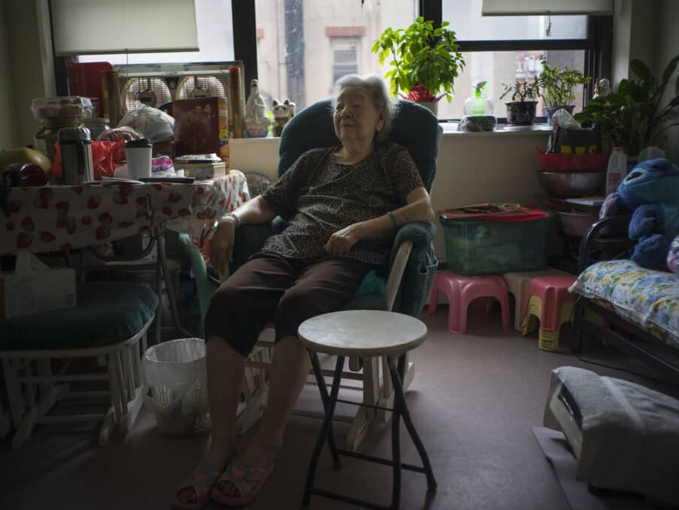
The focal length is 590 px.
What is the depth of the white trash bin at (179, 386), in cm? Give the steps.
Endpoints: (172, 339), (177, 434)
Real size ~ 31.3 cm
Size in pixels = sqrt((177 - 172)**2 + (434 - 339)**2) = 95 px
Depth = focal length * real size / size in pixels = 590 * 31.3 / 95 = 194.4 cm
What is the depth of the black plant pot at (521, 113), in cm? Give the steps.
Endpoints: (506, 112), (535, 112)
Real size ~ 16.3 cm
Size in pixels = 535 - 506 = 29 px
Depth = focal length * real size / size in pixels = 590 * 16.3 / 29 = 331.6 cm
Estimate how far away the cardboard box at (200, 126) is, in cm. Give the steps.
Endpoints: (174, 100), (227, 165)
Real size ~ 35.4 cm
Size in pixels = sqrt((227 - 174)**2 + (165 - 100)**2) = 84 px
Depth = focal length * real size / size in pixels = 590 * 35.4 / 84 = 248.6 cm
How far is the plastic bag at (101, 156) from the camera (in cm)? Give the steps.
Endpoints: (54, 159), (124, 159)
Real size ~ 26.2 cm
Size in pixels = 124 - 54 = 70 px
Depth = focal length * real size / size in pixels = 590 * 26.2 / 70 = 220.8 cm
